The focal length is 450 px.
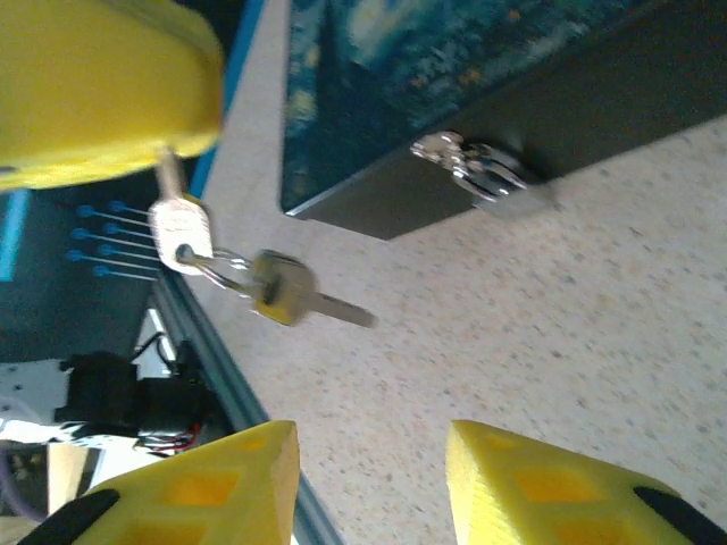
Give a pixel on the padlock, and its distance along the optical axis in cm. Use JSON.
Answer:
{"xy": [483, 172], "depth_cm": 20.7}

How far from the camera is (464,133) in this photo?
185mm

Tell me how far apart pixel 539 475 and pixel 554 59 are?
0.132 m

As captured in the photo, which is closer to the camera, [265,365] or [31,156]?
[31,156]

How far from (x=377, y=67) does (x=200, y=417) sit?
42.0cm

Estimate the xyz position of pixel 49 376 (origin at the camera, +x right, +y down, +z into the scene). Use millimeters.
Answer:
(-291, 92, 405)

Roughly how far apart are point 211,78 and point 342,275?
0.918ft

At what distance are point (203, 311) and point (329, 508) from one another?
334 mm

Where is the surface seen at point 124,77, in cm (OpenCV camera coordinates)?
(-4.1, -3.4, 7.4)

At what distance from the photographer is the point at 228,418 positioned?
46.6 centimetres

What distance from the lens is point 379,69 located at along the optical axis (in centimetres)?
21.8

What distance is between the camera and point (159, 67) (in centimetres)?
7.6

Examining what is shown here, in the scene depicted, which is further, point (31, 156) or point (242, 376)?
point (242, 376)

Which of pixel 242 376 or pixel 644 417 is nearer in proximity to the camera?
pixel 644 417

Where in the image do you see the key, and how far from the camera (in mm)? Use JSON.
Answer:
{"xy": [283, 291], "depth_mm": 109}

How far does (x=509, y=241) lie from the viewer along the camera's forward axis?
24.6cm

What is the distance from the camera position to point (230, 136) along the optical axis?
60.4cm

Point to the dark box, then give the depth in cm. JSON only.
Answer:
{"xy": [612, 98], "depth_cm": 16.4}

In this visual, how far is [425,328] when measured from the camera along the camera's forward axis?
282 millimetres

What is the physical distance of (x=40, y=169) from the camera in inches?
3.15
